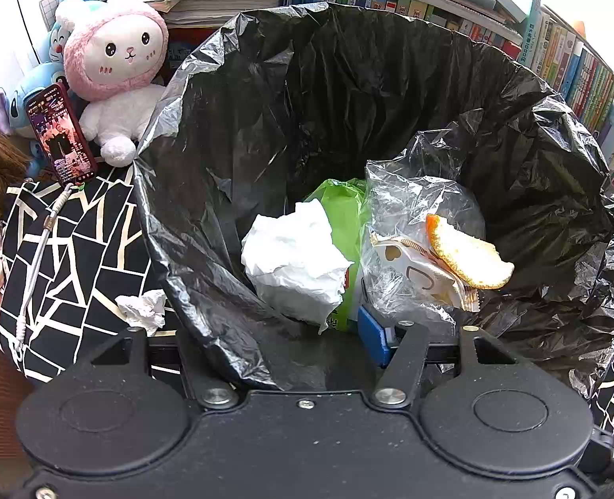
For pixel (149, 20) and pixel (352, 485), how much farther from the camera is the first, in metres? Roughly is fine. Reply in plain English. -> by 0.24 m
How far is pixel (541, 103) from me, looking through this camera, in metres? Roughly is fine. Reply in plain English. -> I'd estimate 0.15 m.
Can you tell how far pixel (226, 45) is from the camera, in metres? Roughly is fine. Reply in plain English. -> It's about 0.14 m away.
What's the distance to pixel (520, 71) from the camera position, in metres? Roughly is fine. Reply in plain English. -> Depth: 0.16 m.
Give the depth of pixel (170, 26) relative to the camera. Use metres. Roughly is fine. Reply in plain English. -> About 0.35 m.
How far away from the viewer does pixel (333, 84) sit, in metres? Roughly is fine. Reply in plain English. -> Around 0.24 m.
